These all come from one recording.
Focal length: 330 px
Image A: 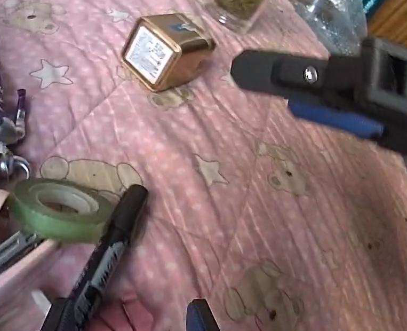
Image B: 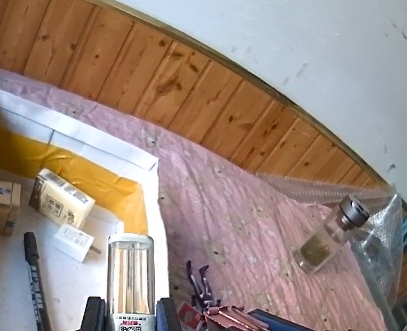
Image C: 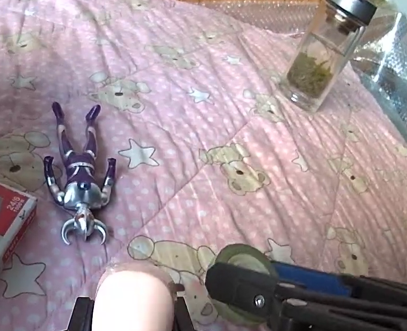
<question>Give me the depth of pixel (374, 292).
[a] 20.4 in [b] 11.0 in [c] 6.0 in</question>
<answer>c</answer>
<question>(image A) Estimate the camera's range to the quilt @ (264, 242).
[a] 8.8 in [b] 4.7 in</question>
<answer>a</answer>
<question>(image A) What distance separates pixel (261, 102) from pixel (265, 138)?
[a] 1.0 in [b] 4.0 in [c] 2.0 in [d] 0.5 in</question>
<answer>c</answer>
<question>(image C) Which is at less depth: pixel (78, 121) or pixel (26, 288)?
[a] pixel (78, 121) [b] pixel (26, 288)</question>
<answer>b</answer>
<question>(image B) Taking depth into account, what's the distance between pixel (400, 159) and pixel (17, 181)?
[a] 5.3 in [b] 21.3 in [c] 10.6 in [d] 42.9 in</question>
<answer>d</answer>
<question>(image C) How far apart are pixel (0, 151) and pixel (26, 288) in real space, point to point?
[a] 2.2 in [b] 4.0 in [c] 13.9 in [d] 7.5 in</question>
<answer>b</answer>
